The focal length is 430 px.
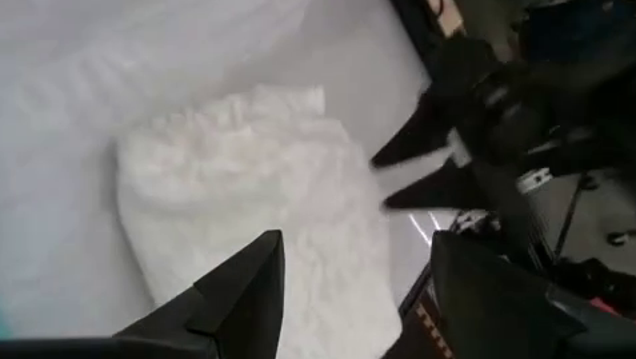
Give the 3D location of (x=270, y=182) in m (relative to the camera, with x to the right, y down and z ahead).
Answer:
(-0.049, 0.003, 0.445)

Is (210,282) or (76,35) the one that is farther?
(76,35)

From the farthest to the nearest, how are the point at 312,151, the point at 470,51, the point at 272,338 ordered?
the point at 312,151
the point at 470,51
the point at 272,338

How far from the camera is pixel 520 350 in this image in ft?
0.22

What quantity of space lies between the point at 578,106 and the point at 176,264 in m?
0.33

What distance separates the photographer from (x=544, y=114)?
30.5 centimetres

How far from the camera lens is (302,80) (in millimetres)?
504

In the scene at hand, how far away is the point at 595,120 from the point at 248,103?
0.31m

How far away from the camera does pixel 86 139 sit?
0.34 metres

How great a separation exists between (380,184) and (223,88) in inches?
9.32

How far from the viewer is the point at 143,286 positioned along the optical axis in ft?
1.13

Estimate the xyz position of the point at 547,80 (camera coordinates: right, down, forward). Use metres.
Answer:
(0.163, -0.070, 0.305)

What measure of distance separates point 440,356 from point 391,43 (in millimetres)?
445

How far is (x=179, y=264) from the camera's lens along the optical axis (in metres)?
0.37

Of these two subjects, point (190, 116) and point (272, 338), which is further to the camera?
point (190, 116)

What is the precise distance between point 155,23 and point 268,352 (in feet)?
1.26

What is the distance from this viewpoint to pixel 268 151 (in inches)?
17.79

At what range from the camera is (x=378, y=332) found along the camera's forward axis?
50.2 centimetres

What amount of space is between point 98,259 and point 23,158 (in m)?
0.09

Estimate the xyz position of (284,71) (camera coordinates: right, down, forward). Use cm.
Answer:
(-3.8, -12.2, 48.9)

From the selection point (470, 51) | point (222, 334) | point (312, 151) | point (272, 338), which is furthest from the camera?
point (312, 151)

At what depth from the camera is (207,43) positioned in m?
0.43

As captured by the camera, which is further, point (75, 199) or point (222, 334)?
point (75, 199)
